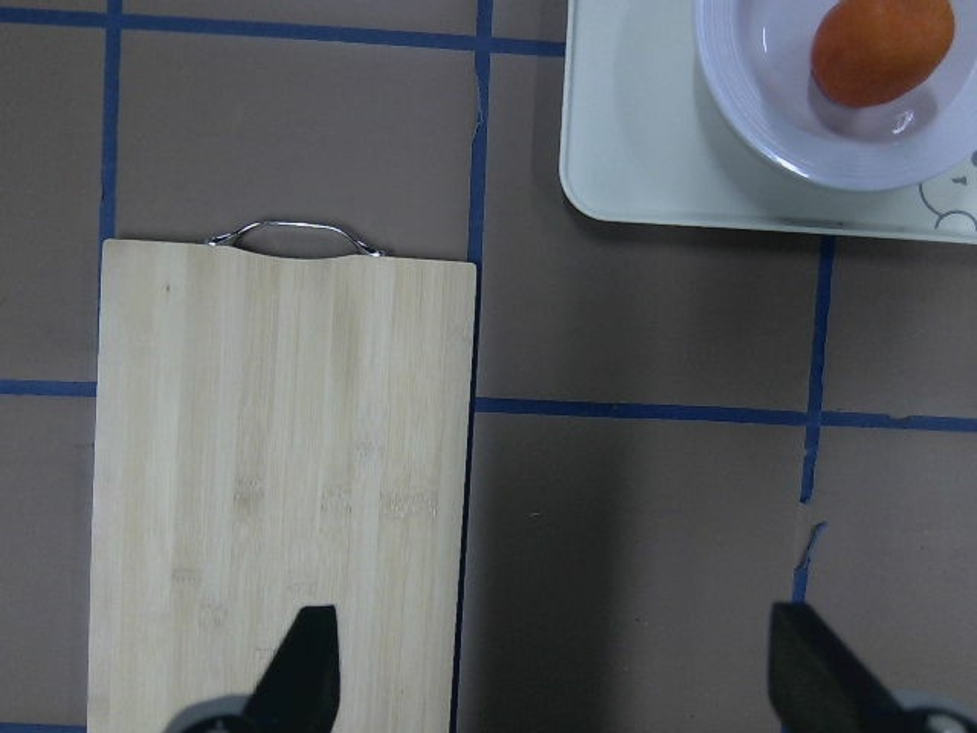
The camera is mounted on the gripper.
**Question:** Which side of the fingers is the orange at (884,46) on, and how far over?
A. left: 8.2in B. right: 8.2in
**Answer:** B

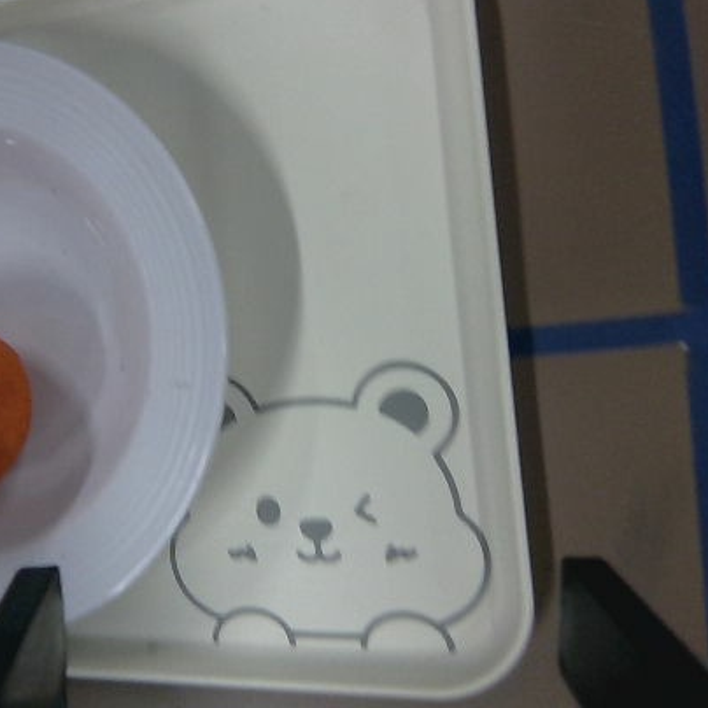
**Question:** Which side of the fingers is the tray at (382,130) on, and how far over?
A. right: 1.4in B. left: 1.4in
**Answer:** A

